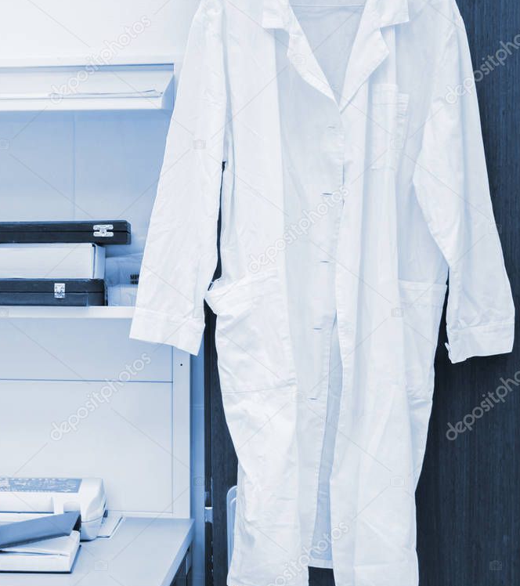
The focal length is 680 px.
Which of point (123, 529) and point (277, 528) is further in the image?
point (123, 529)

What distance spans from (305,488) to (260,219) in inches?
22.6

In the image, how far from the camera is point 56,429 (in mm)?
1822

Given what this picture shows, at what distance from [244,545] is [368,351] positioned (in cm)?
47

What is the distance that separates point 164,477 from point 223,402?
1.55ft

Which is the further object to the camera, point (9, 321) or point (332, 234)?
point (9, 321)

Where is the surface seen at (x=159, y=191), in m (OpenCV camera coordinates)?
(-0.22, -0.22, 1.45)

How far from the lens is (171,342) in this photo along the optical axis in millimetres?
1418

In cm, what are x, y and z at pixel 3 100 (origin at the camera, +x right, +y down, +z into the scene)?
(-60, -45, 156)

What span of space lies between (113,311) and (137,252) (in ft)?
0.87

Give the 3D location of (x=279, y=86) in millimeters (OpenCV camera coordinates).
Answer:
(43, -447, 1451)

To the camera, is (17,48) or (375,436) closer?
(375,436)

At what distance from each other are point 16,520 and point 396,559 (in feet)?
2.78

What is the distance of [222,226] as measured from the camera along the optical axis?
146 cm

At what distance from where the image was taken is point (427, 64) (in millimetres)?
1442

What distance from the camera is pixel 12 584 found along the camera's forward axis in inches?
53.2

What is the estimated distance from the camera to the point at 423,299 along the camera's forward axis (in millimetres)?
1430

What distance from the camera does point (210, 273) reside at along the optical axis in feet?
4.71

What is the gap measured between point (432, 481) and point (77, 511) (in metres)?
0.81

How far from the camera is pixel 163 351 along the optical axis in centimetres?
180

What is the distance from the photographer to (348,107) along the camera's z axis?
141 centimetres
